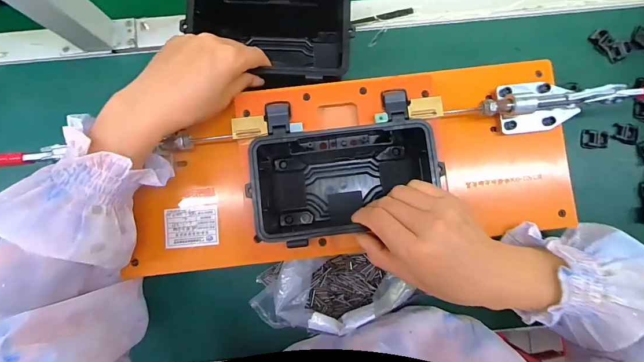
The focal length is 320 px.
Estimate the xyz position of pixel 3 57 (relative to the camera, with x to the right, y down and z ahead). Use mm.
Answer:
(-405, -157, 423)

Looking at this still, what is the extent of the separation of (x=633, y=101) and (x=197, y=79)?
1.737ft

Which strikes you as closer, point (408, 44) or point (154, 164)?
point (154, 164)

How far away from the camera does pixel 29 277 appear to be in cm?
26.0

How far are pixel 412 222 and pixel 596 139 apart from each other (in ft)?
1.071

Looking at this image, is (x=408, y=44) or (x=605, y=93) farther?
(x=408, y=44)

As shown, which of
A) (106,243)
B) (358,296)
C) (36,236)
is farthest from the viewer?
(358,296)

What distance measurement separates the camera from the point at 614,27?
1.328 ft

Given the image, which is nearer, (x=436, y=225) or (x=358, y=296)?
(x=436, y=225)

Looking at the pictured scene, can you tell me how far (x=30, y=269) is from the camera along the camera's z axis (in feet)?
0.851

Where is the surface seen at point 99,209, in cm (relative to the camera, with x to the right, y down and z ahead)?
(-18.0, 2.3, 27.0)

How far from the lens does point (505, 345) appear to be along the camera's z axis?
294 mm

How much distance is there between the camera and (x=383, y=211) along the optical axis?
27.2 centimetres

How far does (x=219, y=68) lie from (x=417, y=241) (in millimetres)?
220

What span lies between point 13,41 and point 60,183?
0.340m

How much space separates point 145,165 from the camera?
0.304 metres

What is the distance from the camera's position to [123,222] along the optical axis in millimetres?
295

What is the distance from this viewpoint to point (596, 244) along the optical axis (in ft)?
0.967

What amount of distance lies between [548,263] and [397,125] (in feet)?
0.578

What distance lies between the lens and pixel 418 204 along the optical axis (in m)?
0.268

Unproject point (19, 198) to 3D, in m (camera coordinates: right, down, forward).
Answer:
(-0.229, 0.013, 0.255)

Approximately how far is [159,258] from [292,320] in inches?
6.26

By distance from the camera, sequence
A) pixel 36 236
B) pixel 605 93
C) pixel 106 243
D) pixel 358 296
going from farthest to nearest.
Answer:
pixel 358 296
pixel 605 93
pixel 106 243
pixel 36 236
